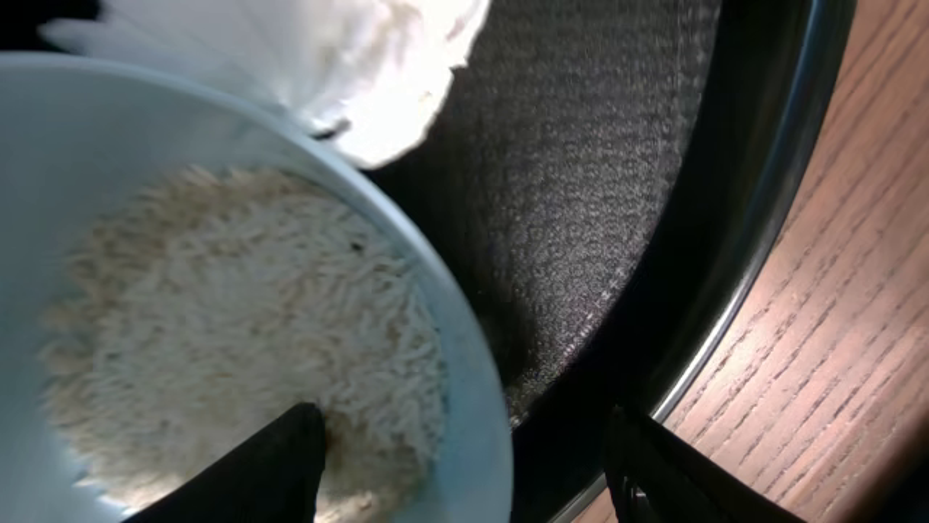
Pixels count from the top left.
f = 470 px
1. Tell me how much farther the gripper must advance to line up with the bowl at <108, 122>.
Roughly 0.4 in ahead of the tips.
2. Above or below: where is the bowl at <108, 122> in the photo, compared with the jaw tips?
In the photo, the bowl at <108, 122> is above the jaw tips.
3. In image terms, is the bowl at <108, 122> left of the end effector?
yes
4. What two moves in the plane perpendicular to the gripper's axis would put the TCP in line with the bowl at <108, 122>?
Go 2.3 in to the left and 2.3 in up.
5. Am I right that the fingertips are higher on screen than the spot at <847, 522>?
Yes.
